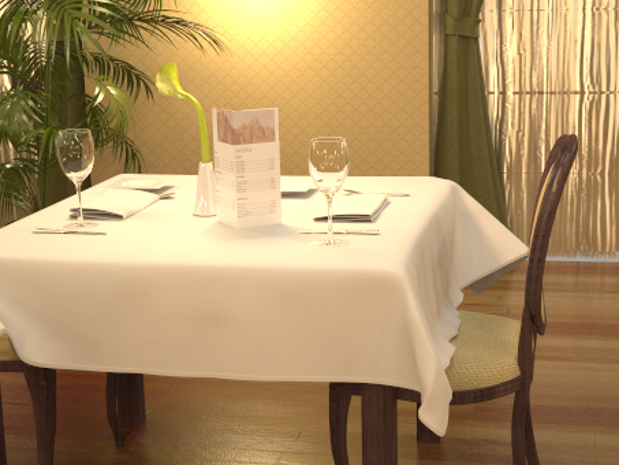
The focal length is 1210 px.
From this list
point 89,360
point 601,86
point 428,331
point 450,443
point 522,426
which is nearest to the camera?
point 428,331

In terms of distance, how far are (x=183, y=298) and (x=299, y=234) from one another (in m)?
0.36

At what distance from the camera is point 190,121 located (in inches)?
226

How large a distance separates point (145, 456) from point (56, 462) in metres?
0.25

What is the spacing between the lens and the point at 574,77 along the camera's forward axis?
5.51 metres

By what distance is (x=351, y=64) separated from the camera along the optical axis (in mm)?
5522

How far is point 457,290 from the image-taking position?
125 inches

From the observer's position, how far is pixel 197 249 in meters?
2.62

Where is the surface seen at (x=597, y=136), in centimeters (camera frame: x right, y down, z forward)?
(132, -44, 553)

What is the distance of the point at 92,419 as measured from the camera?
12.3ft

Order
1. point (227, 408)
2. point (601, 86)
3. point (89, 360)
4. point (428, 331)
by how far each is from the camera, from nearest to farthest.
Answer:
1. point (428, 331)
2. point (89, 360)
3. point (227, 408)
4. point (601, 86)

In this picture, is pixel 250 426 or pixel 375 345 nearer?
pixel 375 345

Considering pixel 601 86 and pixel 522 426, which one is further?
pixel 601 86

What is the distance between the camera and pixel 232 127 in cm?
278

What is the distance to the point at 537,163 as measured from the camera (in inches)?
221

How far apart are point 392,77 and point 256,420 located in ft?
7.42

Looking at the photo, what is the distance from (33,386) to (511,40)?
128 inches

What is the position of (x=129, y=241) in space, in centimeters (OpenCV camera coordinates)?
(-41, 2, 272)

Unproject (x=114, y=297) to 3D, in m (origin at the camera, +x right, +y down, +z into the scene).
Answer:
(-0.41, 0.14, 2.54)

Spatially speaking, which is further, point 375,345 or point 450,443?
point 450,443

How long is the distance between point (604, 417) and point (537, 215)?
1.08m

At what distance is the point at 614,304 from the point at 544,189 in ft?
7.15

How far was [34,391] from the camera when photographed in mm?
2983
